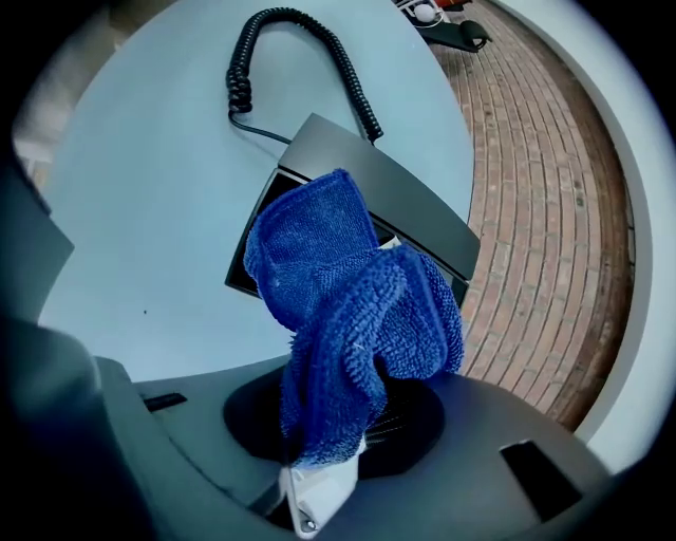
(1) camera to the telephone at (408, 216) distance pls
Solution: 10.1 centimeters
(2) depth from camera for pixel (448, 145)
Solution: 26.5 centimeters
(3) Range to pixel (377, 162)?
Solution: 9.1 centimeters
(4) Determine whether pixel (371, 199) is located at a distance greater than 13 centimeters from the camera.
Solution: no
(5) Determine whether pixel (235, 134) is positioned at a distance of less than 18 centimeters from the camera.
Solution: yes
